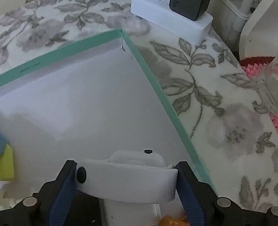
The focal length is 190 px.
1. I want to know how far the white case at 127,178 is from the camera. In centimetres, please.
~9 centimetres
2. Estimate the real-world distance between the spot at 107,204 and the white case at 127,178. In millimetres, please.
~51 millimetres
